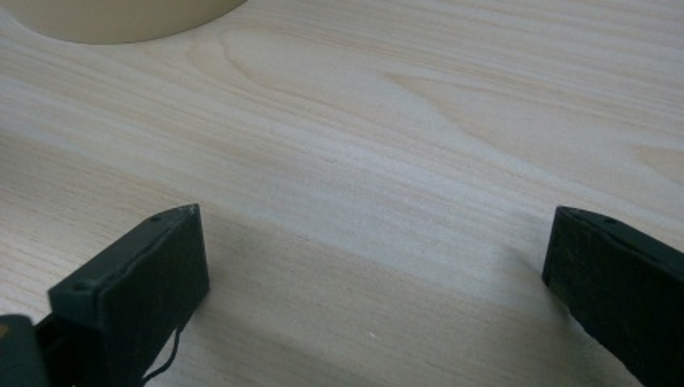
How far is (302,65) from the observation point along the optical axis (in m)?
0.134

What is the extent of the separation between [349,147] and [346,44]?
0.049 meters

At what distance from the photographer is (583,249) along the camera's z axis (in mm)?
72

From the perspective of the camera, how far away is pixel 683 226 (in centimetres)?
10.3

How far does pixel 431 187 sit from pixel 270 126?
5.8 cm

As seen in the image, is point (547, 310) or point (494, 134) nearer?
point (547, 310)

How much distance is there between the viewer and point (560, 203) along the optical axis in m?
0.106

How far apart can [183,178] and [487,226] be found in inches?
3.74

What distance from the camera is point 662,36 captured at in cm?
14.0

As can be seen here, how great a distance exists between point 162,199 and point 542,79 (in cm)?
13.9

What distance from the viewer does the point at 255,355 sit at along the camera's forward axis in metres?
0.088

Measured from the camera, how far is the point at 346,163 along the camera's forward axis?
0.113m

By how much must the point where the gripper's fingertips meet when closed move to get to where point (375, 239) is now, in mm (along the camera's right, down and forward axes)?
(1, 7, -11)

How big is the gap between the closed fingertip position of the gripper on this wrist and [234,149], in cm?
4.9

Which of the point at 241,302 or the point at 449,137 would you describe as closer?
the point at 241,302

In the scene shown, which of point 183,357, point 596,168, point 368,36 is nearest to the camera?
point 183,357

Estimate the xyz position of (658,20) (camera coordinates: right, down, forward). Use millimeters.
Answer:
(131, -71, 144)

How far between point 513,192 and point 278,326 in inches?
3.14

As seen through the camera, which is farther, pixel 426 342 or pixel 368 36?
pixel 368 36

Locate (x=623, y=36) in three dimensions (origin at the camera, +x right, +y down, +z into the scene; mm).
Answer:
(113, -63, 140)

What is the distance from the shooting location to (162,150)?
116 millimetres

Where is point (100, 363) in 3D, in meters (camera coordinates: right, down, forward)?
(-0.037, 0.026, 0.053)

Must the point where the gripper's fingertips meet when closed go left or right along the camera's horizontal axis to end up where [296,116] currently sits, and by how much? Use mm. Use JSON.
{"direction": "left", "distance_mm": 25}

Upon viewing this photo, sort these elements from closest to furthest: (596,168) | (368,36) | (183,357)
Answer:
(183,357) < (596,168) < (368,36)

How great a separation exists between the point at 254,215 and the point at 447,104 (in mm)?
77

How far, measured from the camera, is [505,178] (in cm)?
11.0

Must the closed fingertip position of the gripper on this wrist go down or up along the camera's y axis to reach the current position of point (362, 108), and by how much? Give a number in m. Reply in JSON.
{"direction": "up", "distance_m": 0.036}
